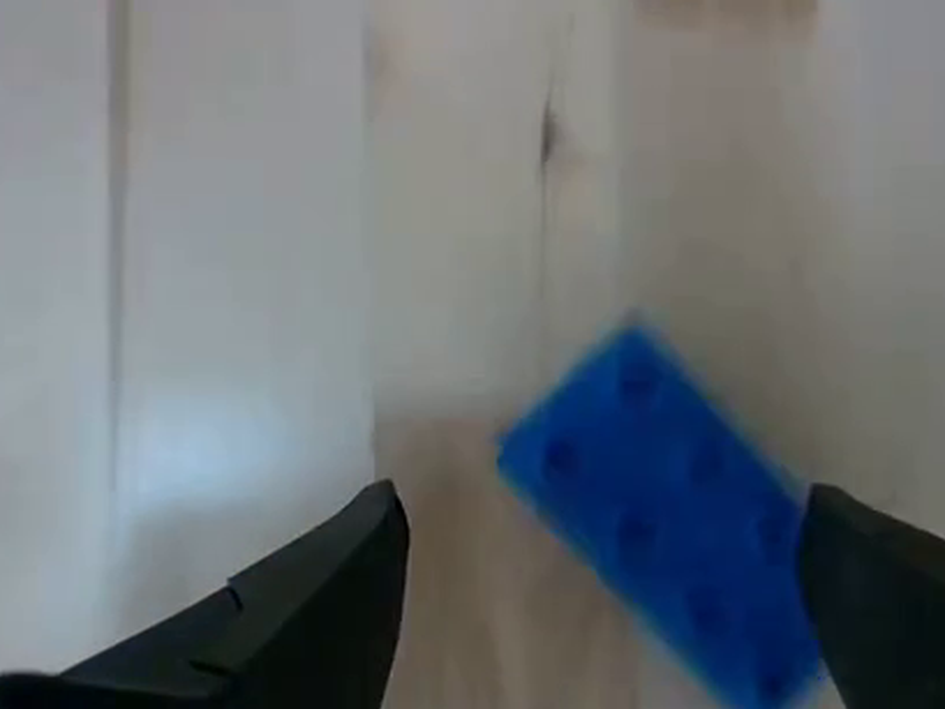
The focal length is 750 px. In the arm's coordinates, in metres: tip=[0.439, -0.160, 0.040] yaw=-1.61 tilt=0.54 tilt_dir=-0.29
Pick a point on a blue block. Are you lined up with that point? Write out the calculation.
Blue block: at (648, 483)
Spot straight below the gripper: (591, 527)
Error right in the image ~ 0.010 m
Error up in the image ~ 0.006 m
Image right, in the arm's axes = (cos(yaw), sin(yaw)) = (cos(-1.61), sin(-1.61)) = (-0.039, -0.999)
Image up, in the arm's axes = (-sin(yaw), cos(yaw)) = (0.999, -0.039)
Move = error right * image right + error up * image up = 0.010 * (-0.039, -0.999) + 0.006 * (0.999, -0.039) = (0.006, -0.010) m
New position = tip + move = (0.439, -0.160) + (0.006, -0.010) = (0.445, -0.170) m
Distance to move = sqrt(0.006**2 + (-0.010)**2) = 0.012 m
Lined up (within 0.02 m)? 0.012 < 0.02, so yes
